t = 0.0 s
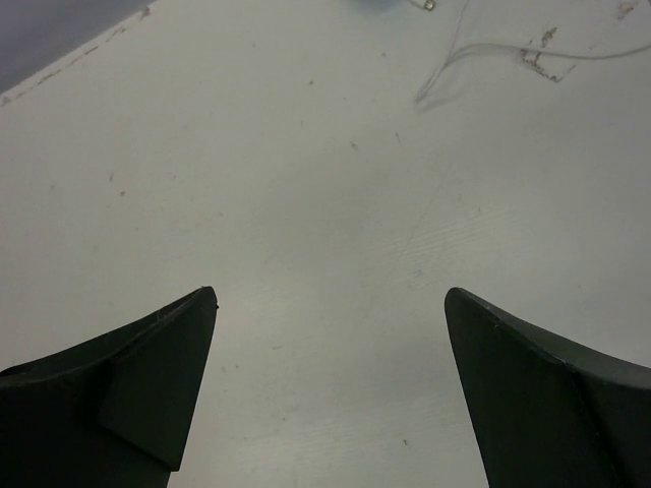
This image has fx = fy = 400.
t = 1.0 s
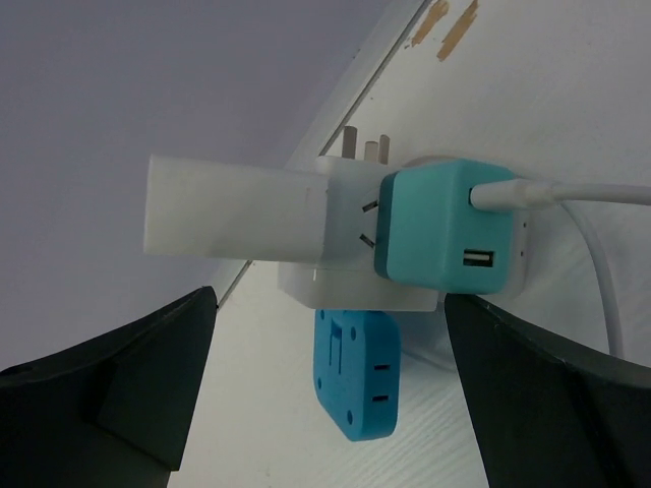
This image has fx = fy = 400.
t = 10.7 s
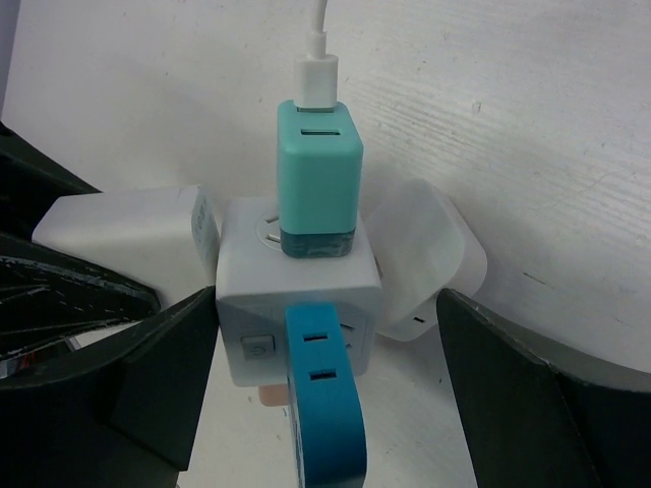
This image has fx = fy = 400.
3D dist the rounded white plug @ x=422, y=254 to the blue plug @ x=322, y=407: 8.1 cm.
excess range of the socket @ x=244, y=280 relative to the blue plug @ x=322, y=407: 3.5 cm.
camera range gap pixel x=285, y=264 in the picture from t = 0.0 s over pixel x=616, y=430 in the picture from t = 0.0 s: 32.7 cm.
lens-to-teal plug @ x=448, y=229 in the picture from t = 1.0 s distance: 11.4 cm.
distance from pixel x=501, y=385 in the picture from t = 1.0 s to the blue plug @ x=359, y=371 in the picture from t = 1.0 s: 6.7 cm.
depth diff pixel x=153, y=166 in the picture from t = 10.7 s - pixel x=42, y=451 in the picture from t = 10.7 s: 27.8 cm.
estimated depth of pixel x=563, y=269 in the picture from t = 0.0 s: 32.0 cm.
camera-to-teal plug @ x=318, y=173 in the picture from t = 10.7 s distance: 12.2 cm.
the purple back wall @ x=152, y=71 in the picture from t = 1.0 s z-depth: 19.2 cm.
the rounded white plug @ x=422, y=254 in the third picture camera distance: 16.2 cm.
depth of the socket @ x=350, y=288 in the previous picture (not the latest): 15.3 cm.
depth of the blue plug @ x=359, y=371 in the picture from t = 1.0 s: 15.8 cm.
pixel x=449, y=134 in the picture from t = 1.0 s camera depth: 20.5 cm.
